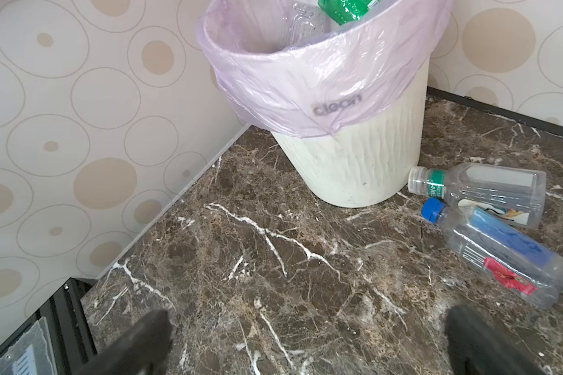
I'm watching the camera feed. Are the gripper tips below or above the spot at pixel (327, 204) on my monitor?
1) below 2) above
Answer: 1
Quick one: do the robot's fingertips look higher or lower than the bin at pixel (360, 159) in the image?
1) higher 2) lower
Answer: 2
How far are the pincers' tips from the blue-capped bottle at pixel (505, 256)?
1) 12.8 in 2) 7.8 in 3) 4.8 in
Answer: 1
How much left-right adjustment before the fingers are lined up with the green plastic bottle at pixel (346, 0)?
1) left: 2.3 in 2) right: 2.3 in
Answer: 2
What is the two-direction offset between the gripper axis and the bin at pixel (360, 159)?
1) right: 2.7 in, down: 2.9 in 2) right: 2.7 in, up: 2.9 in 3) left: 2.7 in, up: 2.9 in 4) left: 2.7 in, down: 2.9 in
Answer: 1
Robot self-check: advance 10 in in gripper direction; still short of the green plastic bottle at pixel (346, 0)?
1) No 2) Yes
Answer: 2
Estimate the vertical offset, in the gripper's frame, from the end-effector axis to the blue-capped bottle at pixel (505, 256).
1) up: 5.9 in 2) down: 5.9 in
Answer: 2
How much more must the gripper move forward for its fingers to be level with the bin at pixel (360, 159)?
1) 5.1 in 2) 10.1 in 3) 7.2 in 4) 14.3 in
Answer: 2
